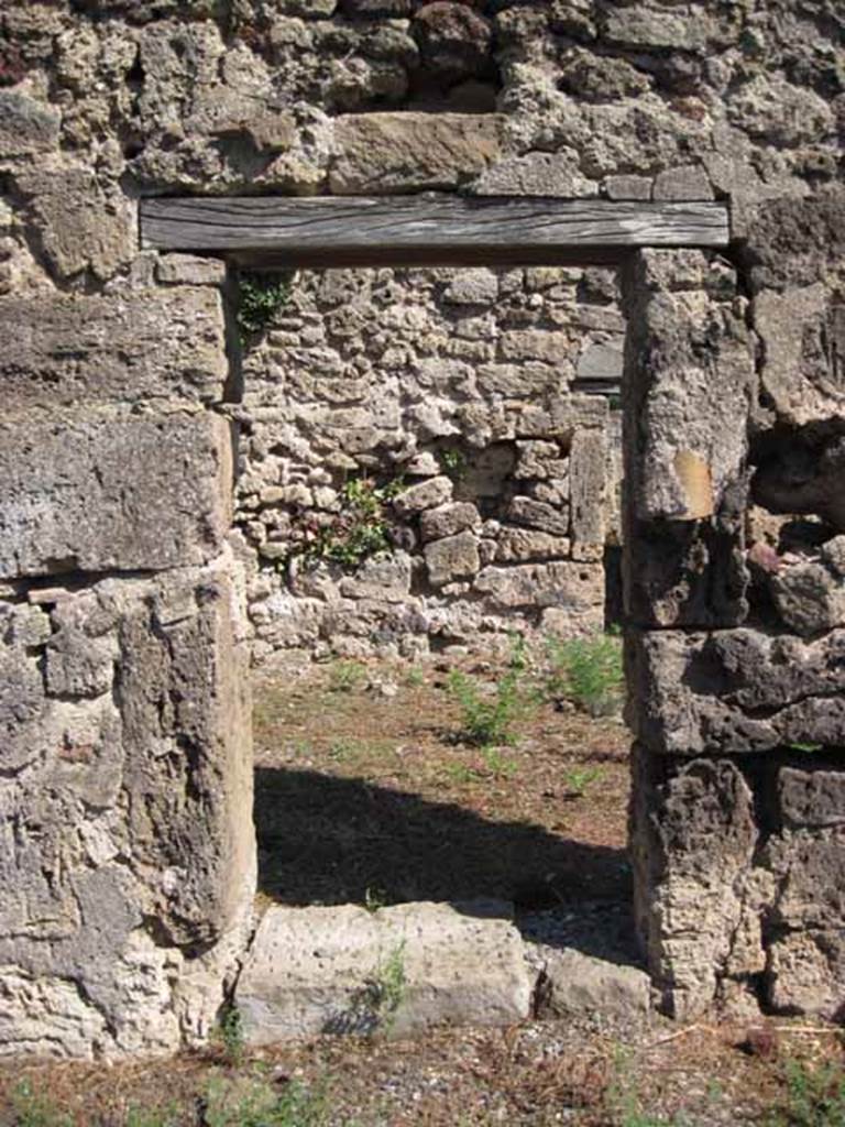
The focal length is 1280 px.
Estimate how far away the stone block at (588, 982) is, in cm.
365.0
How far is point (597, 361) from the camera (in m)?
7.58
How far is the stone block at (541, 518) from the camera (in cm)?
761.3
